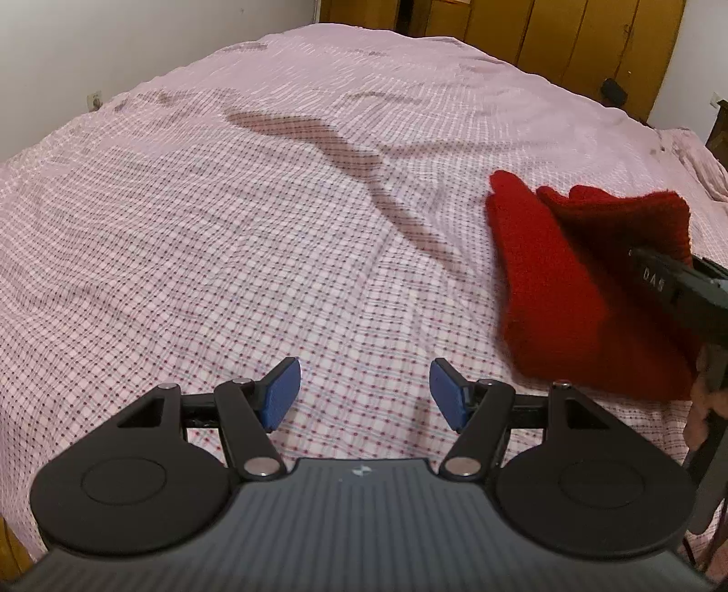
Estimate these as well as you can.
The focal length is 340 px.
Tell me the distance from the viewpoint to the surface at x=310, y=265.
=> The depth is 240 mm.
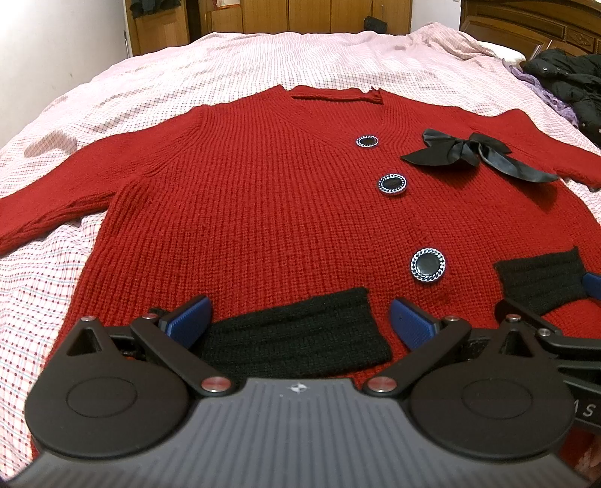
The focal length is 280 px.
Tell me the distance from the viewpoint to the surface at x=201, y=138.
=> The depth is 262 mm.
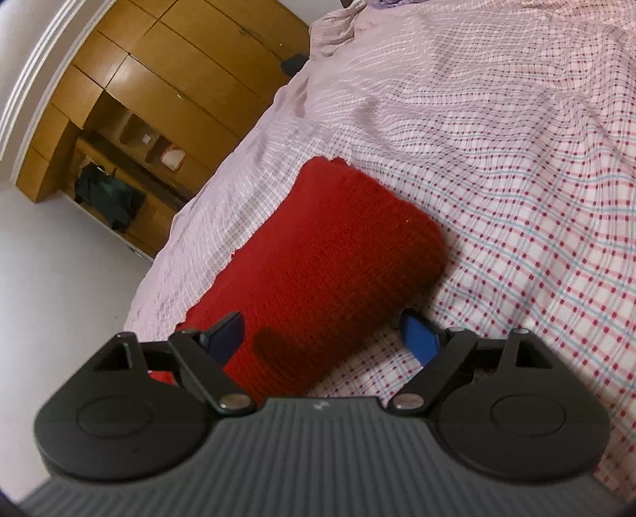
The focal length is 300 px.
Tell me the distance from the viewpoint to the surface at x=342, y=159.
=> The depth is 249 mm.
